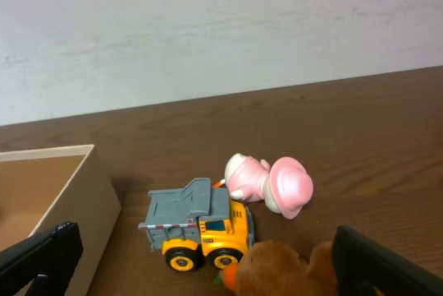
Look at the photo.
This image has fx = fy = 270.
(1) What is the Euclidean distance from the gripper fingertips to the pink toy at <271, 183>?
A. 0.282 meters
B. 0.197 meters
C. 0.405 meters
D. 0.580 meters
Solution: B
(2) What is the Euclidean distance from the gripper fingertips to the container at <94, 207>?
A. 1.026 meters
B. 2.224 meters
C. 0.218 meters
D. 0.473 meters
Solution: C
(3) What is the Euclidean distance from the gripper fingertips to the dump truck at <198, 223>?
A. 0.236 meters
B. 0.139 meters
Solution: B
